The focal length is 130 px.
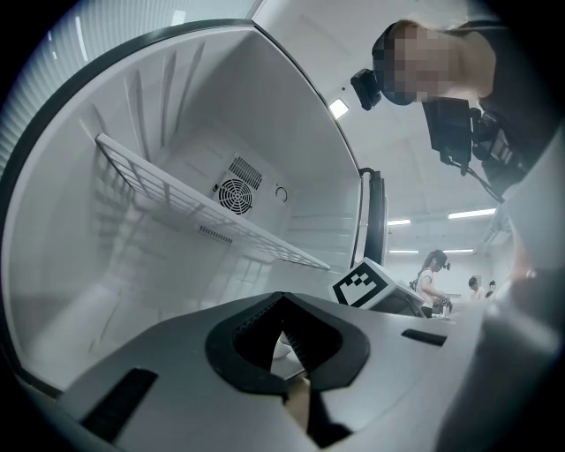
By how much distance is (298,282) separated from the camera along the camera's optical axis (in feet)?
0.966

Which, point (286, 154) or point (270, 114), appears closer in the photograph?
point (270, 114)

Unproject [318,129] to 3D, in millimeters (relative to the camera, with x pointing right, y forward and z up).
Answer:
(69, 220, 192)

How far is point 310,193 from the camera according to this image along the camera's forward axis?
0.390 metres

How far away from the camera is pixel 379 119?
1.702 meters

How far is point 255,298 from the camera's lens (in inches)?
3.84

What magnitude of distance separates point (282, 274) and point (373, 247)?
0.728ft

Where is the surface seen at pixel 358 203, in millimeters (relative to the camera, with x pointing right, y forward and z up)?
(177, 284, 58)

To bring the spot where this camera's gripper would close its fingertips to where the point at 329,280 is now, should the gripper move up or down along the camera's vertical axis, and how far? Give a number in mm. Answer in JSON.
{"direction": "down", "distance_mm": 52}

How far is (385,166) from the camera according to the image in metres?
2.422

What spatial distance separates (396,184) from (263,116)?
3.891 metres

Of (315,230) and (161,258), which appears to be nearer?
(161,258)

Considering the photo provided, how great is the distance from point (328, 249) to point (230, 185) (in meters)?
0.260

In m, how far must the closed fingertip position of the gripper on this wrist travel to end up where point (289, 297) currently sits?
0.010

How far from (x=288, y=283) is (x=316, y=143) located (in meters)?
0.328

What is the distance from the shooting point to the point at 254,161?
33.0 centimetres

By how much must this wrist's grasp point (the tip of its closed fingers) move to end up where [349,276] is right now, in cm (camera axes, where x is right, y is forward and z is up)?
(7.2, 3.7, -0.5)

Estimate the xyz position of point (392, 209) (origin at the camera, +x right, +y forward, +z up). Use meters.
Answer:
(3.318, 3.368, 0.564)

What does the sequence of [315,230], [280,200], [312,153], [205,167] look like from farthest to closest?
[280,200], [315,230], [312,153], [205,167]

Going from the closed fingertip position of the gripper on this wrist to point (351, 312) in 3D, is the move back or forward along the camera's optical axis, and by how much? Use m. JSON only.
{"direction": "back", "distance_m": 0.042}

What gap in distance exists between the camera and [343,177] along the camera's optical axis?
312mm

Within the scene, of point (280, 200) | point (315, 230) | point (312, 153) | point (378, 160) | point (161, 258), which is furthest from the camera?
point (378, 160)

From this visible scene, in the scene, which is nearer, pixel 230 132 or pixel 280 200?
pixel 230 132

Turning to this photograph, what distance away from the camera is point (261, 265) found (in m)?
0.352

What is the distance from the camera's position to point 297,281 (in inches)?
11.76

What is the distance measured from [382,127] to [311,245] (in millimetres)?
3015

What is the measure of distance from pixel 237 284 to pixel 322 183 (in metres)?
0.347
